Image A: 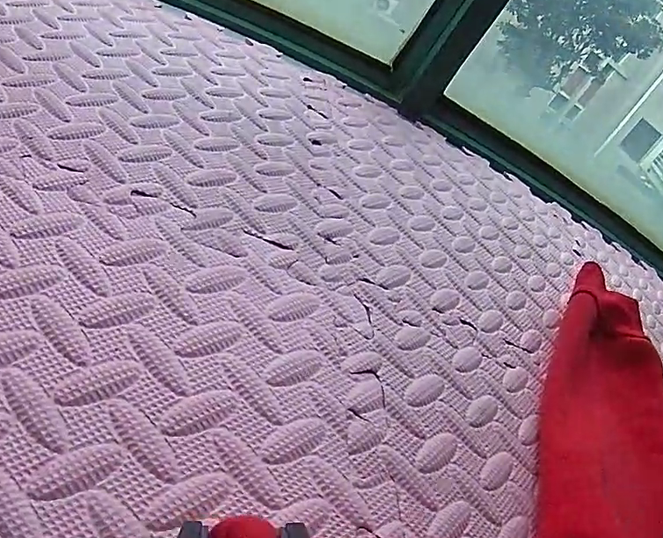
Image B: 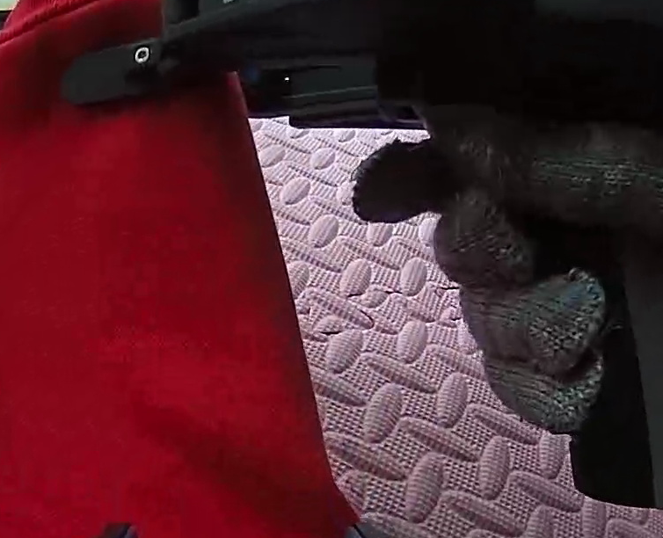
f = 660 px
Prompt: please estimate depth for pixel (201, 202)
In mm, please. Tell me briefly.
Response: Around 181 millimetres.

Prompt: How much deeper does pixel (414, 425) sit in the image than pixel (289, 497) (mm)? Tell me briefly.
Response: 99 millimetres behind.

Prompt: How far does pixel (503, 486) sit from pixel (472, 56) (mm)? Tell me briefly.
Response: ~177 millimetres

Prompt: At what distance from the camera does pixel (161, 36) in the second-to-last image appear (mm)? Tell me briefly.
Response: That's 459 millimetres.

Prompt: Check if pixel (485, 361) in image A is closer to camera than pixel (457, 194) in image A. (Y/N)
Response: Y

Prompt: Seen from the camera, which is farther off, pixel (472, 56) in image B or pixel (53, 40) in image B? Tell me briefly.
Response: Pixel (53, 40) in image B is more distant.

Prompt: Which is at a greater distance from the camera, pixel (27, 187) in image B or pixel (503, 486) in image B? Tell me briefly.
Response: Pixel (503, 486) in image B is more distant.

